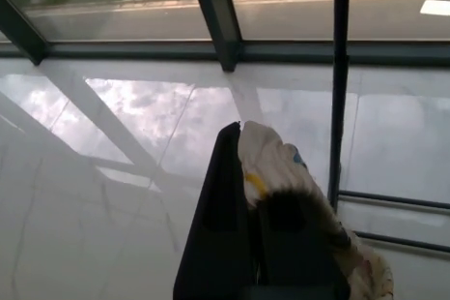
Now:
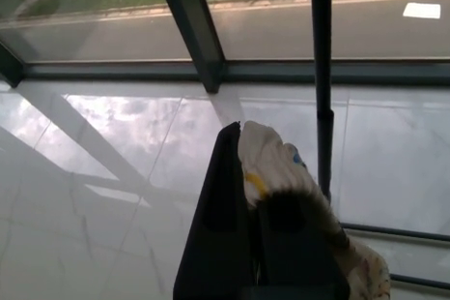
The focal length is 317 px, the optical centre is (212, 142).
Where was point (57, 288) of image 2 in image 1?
[76, 248]
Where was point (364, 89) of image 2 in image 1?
[378, 70]
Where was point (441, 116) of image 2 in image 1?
out of view
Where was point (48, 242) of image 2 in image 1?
[68, 207]
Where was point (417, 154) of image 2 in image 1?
[428, 131]
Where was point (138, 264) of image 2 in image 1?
[153, 228]
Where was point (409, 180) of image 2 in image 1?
[420, 155]
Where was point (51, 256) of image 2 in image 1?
[70, 220]
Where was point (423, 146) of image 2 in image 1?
[435, 123]
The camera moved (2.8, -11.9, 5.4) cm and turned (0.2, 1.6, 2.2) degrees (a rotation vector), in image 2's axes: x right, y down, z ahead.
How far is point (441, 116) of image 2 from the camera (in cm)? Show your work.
Match in image 1: out of view, so can't triangulate
Estimated depth ~ 122.7 cm
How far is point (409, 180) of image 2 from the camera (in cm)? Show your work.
Match in image 1: (420, 155)
Lens distortion: small
Corrected for the turn = (420, 155) rotated by (-0.2, -1.6, -2.2) degrees = (408, 148)
Parallax in y = 148 - 180 = -32 px
Pixels from centre = 148 - 142 = 6 px
Depth = (focal length * move down - pixels from centre * move ahead) / parallax = (317 * (-11.9) - 6 * 5.4) / (-32) = (-3772.3 - 32.4) / (-32) = -3804.7 / (-32) = 118.9 cm
